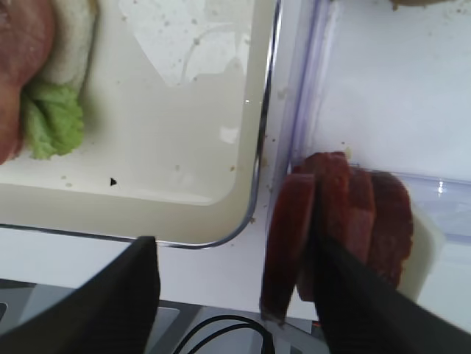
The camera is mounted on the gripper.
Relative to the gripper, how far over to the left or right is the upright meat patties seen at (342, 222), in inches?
right: 1.4 in
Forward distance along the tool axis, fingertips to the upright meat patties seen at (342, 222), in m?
0.010 m
